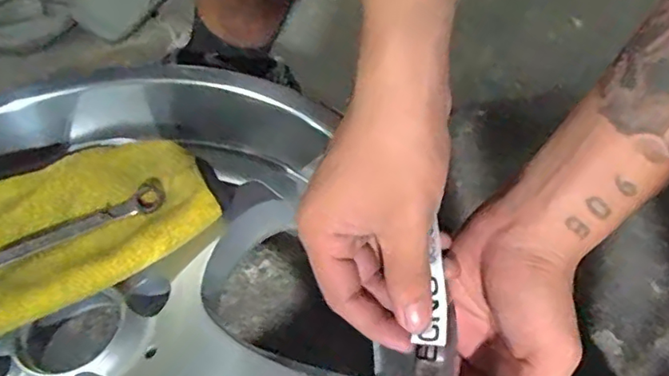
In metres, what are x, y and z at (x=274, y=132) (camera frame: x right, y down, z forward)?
(-0.057, -0.052, 0.540)

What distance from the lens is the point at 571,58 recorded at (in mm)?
823

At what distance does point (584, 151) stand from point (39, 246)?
32.7cm

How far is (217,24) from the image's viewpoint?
1.845 feet

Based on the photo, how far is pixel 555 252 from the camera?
0.284 m

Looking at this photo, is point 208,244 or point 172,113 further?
point 172,113

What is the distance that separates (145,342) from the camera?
337 mm

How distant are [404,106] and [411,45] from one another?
2.8 centimetres

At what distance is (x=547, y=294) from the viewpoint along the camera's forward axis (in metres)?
0.278

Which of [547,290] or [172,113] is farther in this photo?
[172,113]

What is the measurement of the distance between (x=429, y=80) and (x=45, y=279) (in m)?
0.255

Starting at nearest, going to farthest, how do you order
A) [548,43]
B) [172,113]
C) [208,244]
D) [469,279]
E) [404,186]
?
[404,186], [469,279], [208,244], [172,113], [548,43]

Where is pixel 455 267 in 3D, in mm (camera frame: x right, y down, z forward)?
(68, 45, 313)

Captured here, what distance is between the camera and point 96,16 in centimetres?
86.9

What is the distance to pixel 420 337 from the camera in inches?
11.44

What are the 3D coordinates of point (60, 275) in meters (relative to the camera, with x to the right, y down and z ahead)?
(-0.165, 0.053, 0.340)

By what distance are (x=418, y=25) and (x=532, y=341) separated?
0.162m

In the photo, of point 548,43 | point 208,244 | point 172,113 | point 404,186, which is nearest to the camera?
point 404,186

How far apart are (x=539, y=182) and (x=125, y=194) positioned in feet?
0.877

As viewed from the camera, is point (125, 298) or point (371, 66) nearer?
point (371, 66)

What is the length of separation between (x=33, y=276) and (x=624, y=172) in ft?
1.116

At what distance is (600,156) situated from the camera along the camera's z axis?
0.282 m

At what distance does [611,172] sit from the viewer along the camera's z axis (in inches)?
10.96
